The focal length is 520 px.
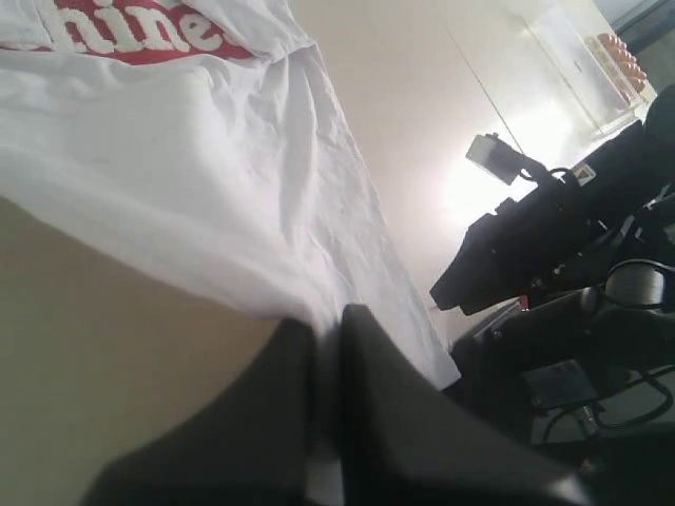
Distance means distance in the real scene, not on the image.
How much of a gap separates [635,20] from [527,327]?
3497 mm

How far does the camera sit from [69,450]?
28.1 cm

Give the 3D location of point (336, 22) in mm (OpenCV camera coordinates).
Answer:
(2, -260, 656)

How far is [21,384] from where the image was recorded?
0.280 metres

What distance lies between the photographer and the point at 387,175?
0.574 meters

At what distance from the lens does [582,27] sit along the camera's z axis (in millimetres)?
1443

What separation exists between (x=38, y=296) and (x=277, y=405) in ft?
0.930

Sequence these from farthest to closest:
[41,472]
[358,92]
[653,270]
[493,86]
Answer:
[493,86] > [358,92] > [653,270] > [41,472]

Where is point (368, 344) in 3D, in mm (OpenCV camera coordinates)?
(6, 21, 95)

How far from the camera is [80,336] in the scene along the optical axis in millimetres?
308

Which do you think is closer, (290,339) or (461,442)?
(461,442)

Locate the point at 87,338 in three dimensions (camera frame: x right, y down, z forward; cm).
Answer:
(-14.7, 6.5, 31.0)

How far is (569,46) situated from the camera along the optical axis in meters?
1.285

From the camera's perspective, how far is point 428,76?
2.449ft

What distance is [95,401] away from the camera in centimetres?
29.8

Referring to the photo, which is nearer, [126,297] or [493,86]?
[126,297]

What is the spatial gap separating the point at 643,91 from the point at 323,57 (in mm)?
1139

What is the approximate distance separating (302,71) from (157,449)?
1.669 feet

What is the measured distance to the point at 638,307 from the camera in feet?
1.412

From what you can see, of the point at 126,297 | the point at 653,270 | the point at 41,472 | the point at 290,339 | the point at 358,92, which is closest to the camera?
the point at 290,339

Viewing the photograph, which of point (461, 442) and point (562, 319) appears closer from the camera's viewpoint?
point (461, 442)

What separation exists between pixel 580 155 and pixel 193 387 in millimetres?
889

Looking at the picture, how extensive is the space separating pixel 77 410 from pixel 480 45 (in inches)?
33.95
